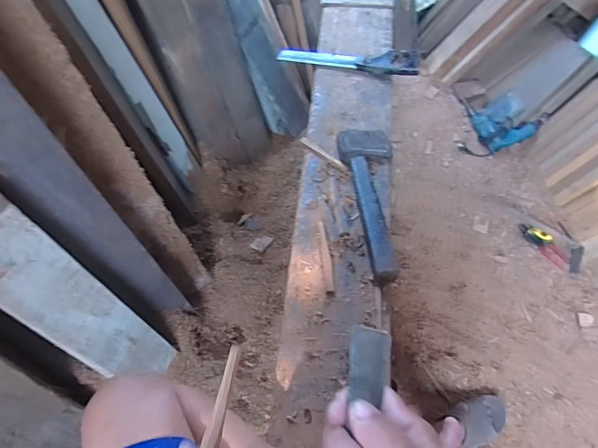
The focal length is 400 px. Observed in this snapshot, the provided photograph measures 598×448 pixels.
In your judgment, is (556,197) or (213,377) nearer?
(213,377)

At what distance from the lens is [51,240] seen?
710mm

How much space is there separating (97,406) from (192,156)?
852mm

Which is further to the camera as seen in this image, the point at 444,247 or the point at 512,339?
the point at 444,247

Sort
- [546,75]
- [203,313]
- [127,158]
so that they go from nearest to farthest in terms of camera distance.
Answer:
[127,158], [203,313], [546,75]

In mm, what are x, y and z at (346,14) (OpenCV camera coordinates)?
(127, -559, 1080)

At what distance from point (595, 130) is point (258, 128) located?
3.652 ft

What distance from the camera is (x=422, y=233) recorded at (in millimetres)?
1423

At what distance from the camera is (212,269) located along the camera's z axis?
1.224 metres

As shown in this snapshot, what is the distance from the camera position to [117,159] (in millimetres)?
870

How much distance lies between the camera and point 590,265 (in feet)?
4.182

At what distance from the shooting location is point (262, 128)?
4.739 ft

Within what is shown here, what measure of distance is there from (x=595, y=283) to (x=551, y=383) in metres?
0.362

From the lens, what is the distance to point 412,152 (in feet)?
5.112

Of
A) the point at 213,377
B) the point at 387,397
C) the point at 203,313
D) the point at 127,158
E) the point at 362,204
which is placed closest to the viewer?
the point at 387,397

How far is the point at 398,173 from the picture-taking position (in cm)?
151.5

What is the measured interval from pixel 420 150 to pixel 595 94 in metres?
0.569

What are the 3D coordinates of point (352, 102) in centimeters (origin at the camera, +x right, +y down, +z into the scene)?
(12.1, -27.7, 91.9)

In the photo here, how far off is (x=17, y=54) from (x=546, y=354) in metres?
1.482

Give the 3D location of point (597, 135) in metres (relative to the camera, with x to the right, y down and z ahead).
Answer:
(0.964, -0.285, 1.302)

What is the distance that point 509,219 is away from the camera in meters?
1.421

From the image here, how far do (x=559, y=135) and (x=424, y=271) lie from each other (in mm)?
683

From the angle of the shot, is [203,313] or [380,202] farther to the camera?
[203,313]
